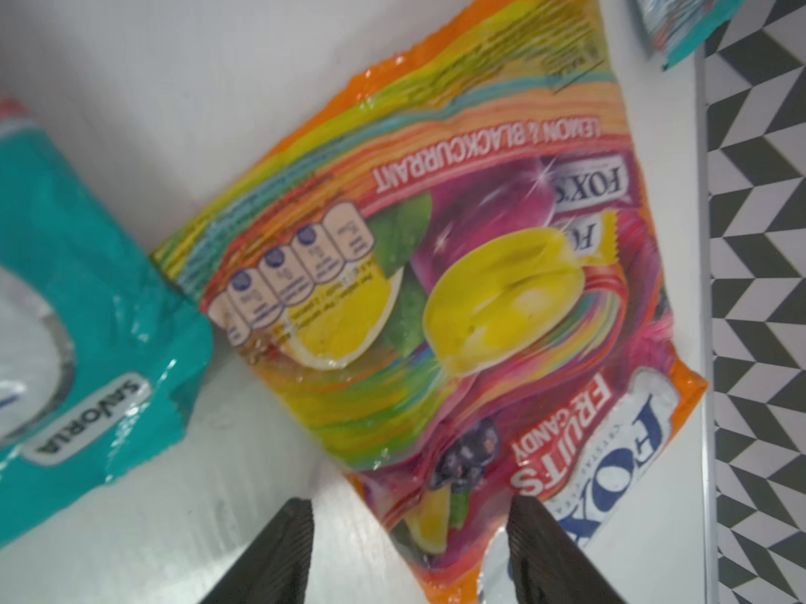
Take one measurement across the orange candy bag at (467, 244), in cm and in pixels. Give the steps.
Physical size ≈ 14.4 cm
Edge pixels: (343, 91), (648, 467)
Apparent size = sqrt((648 - 343)^2 + (467 - 91)^2) = 484 px
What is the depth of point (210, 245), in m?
0.08
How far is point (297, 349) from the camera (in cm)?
8.5
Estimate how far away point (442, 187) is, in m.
0.09
